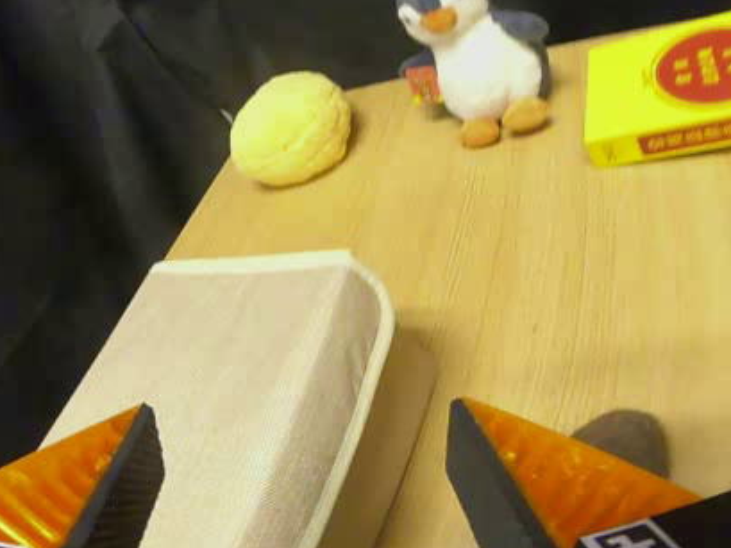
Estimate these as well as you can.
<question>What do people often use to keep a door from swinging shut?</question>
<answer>A doorstop</answer>
<question>Which one is less deep in the scene, the beige fabric storage box at (249, 420) or the plush penguin at (476, 50)? Tell me briefly.</question>
<answer>The beige fabric storage box is in front.</answer>
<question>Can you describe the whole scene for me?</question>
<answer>Several objects sit on a light wood-patterned surface, with dark cloth behind it. There is a beige box up close, and farther back are a yellow bun-like item, a stuffed penguin and a yellow package with red markings. The orange and black fingers of a gripper reach in from the bottom.</answer>
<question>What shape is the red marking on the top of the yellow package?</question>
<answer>It looks like an oval.</answer>
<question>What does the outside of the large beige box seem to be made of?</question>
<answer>Woven fabric</answer>
